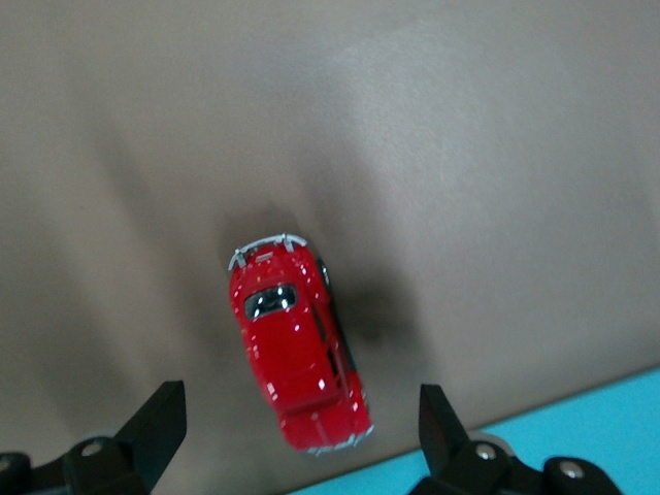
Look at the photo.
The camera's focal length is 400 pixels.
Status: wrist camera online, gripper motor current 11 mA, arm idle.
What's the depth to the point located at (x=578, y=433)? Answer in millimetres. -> approximately 208 millimetres
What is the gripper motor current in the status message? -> The gripper motor current is 11 mA.
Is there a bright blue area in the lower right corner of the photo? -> Yes, there is.
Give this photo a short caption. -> Red toy car on a greyish surface
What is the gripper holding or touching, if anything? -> The gripper's fingers are open and don't appear to be holding anything.
